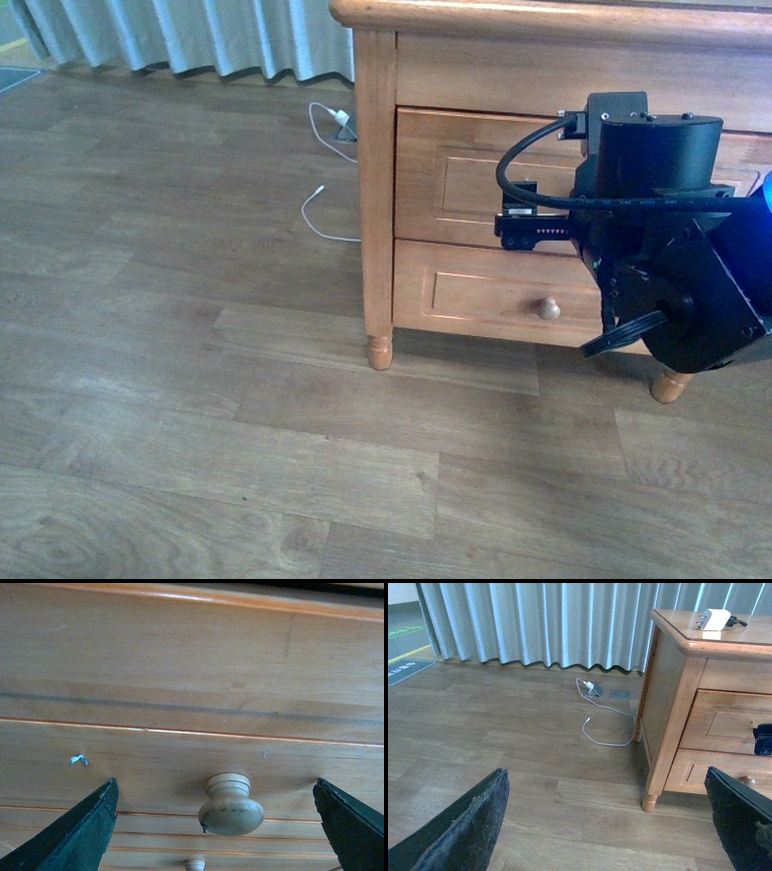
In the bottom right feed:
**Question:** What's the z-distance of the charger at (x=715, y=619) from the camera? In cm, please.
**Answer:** 46.9 cm

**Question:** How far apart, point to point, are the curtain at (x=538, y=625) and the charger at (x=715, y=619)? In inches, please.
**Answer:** 52.4 in

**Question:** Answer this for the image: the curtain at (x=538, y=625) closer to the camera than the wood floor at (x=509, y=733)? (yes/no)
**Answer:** no

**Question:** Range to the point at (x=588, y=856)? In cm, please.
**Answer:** 61.6 cm

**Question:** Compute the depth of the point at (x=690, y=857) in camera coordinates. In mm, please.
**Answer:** 620 mm

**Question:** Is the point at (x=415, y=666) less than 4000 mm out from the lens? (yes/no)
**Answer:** yes

